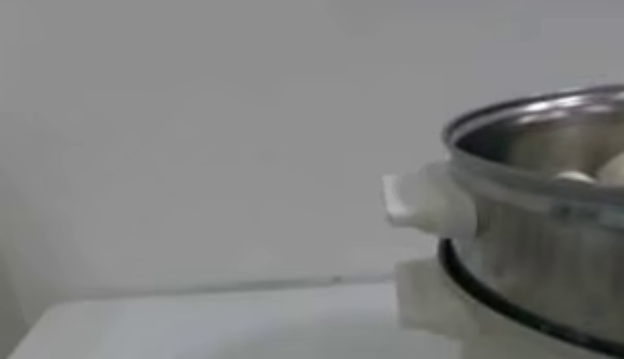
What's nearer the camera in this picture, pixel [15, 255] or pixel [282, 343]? pixel [282, 343]
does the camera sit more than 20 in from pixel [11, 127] Yes
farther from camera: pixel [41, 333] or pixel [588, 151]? pixel [41, 333]
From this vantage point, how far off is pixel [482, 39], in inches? 27.2
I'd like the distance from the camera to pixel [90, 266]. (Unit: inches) 29.4
